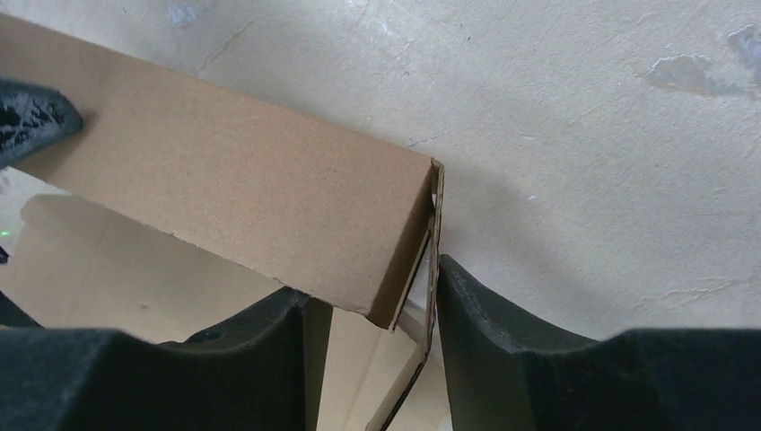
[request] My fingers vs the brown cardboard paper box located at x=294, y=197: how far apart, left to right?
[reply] Left by 25 mm.
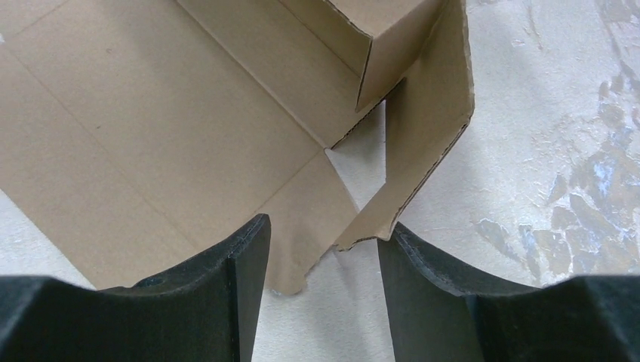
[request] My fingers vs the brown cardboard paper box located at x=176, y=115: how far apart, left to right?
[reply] Left by 86 mm.
